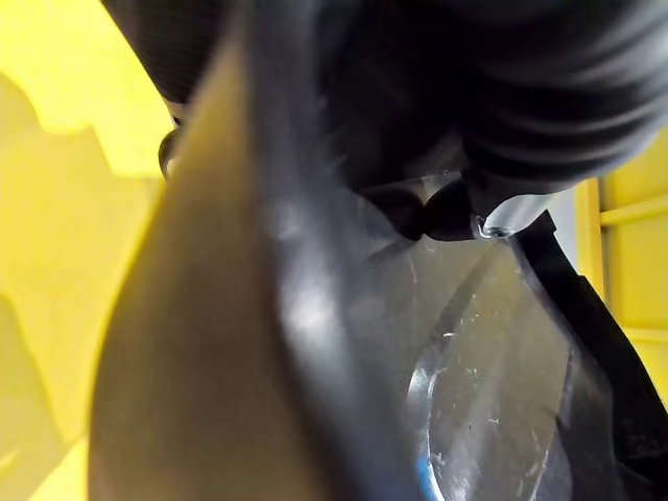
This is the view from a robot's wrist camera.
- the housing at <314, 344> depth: 0.092 m
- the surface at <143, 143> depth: 0.150 m
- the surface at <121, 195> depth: 0.137 m
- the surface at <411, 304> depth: 0.115 m
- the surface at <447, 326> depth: 0.118 m
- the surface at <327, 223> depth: 0.101 m
